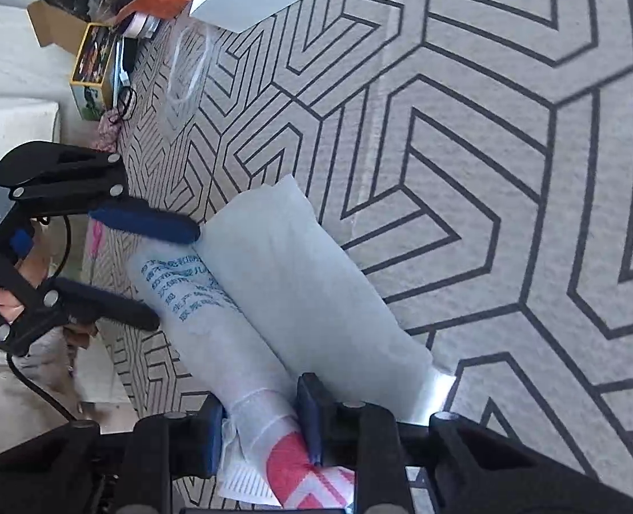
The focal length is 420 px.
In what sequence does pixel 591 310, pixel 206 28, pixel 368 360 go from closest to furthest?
pixel 591 310 → pixel 368 360 → pixel 206 28

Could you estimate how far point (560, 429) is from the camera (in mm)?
97

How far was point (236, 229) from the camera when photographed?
0.196 meters

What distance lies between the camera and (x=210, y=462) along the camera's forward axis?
0.091 m

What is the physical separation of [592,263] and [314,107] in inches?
5.93

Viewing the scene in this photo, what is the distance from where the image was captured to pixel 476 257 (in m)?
0.130

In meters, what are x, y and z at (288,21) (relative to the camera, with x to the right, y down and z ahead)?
(-0.013, -0.146, 0.236)

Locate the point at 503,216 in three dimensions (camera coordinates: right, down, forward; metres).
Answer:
(0.057, -0.013, 0.123)

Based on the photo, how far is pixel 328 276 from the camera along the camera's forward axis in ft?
0.553

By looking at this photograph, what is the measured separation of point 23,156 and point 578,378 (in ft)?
0.956

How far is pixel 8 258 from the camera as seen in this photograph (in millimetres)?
190

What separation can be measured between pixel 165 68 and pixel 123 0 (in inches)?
4.30

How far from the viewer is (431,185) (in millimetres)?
146

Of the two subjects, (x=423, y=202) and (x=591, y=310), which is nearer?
(x=591, y=310)

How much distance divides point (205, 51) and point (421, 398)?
0.334 m

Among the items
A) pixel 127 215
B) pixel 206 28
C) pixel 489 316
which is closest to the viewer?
pixel 489 316

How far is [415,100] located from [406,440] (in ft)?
0.400

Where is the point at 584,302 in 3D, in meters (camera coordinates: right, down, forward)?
(0.073, 0.010, 0.099)

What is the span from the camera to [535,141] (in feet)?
0.380

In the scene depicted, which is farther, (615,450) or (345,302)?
(345,302)

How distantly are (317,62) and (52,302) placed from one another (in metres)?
0.175

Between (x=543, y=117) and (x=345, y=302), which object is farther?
(x=345, y=302)

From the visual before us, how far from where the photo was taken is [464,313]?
0.426ft
